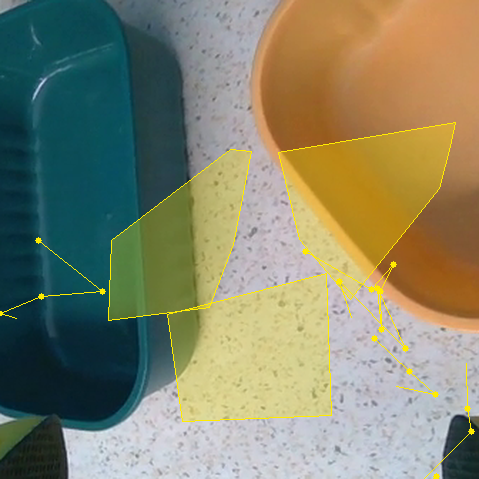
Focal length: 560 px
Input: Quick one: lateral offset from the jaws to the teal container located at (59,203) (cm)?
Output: 13.8 centimeters left
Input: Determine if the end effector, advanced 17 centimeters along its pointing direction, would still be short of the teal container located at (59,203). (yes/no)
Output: yes
